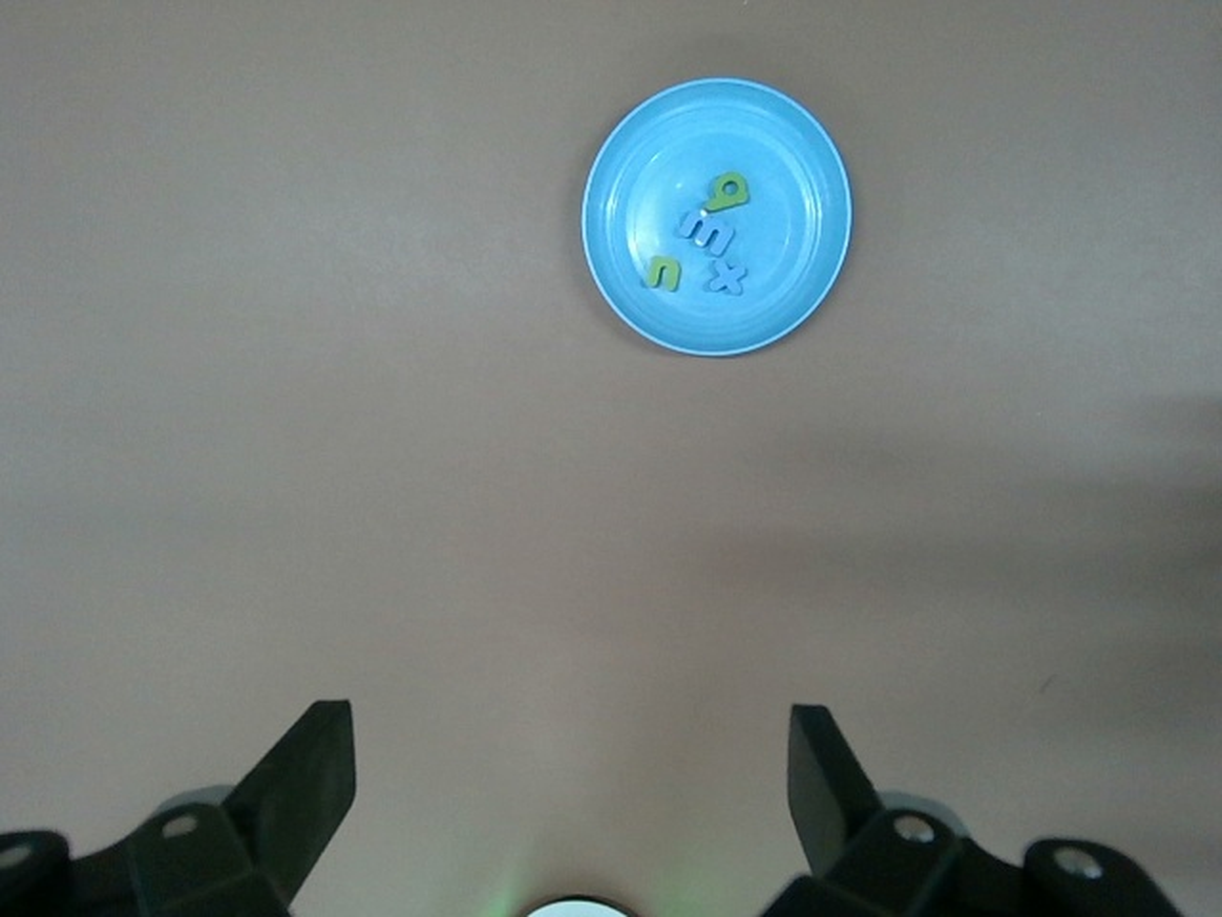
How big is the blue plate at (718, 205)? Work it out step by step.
Real size: about 19.8 cm
Edge pixels: (716, 79), (716, 354)
Apparent size = 354 - 79 = 275 px
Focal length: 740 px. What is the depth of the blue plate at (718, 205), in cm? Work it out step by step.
Distance from the camera = focal length * real size / apparent size = 740 * 19.8 / 275 = 53.3 cm
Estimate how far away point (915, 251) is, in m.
0.569
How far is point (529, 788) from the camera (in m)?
0.669
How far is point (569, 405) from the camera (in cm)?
60.4
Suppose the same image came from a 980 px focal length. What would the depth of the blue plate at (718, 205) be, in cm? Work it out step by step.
Distance from the camera = focal length * real size / apparent size = 980 * 19.8 / 275 = 70.6 cm
